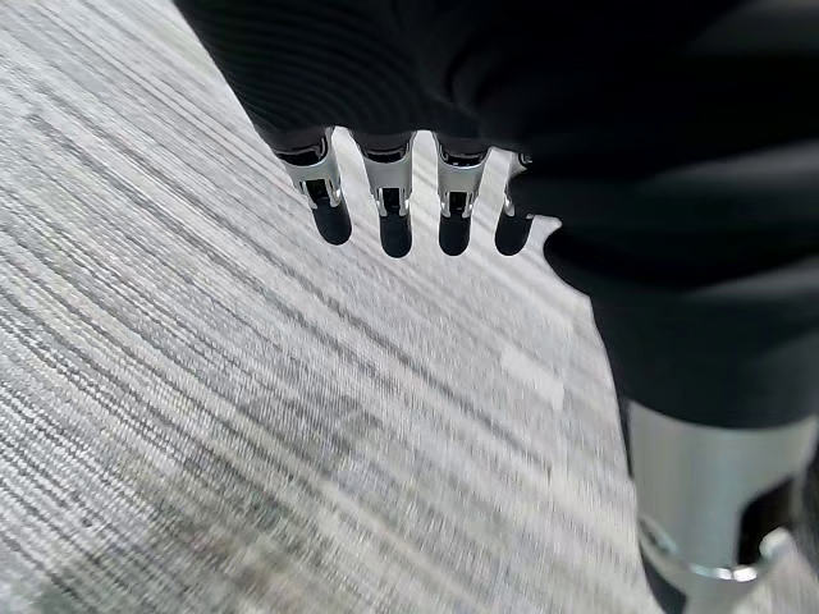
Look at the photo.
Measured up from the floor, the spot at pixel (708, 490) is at 220 millimeters.
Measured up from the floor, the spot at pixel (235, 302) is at 0 millimeters.
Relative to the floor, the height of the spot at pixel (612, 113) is 254 millimeters.
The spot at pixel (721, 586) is 205 millimeters above the floor.
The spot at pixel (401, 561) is 0 millimeters above the floor.
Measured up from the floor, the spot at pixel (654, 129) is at 256 millimeters.
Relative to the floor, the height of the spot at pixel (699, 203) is 253 millimeters.
